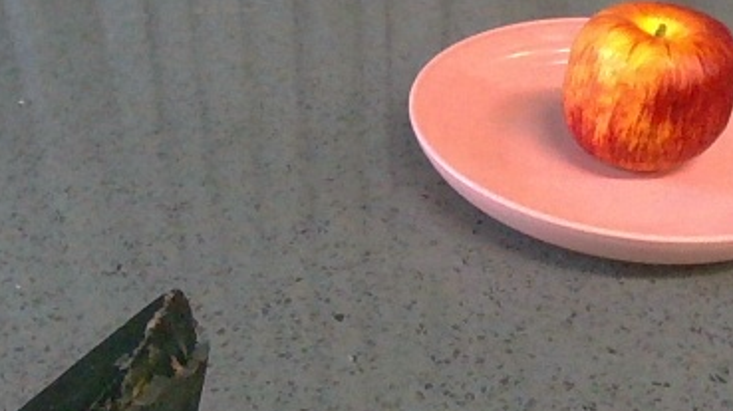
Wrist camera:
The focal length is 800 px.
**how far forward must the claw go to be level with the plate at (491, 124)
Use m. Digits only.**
0.243

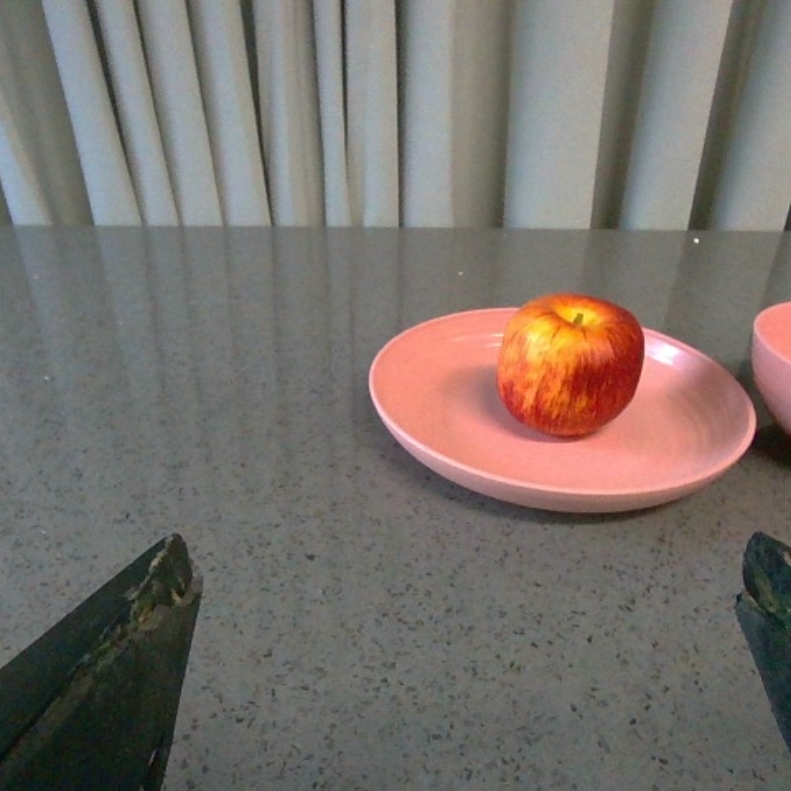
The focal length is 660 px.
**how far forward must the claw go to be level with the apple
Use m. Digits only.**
0.193

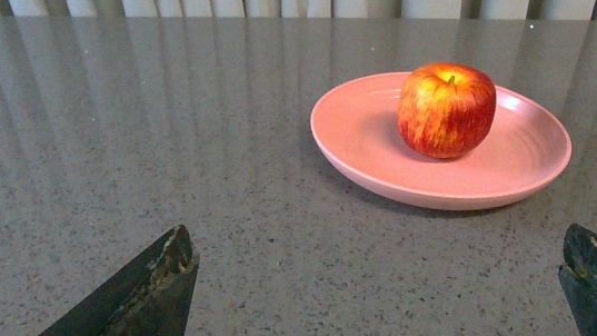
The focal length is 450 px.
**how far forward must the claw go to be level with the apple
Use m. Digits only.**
0.194

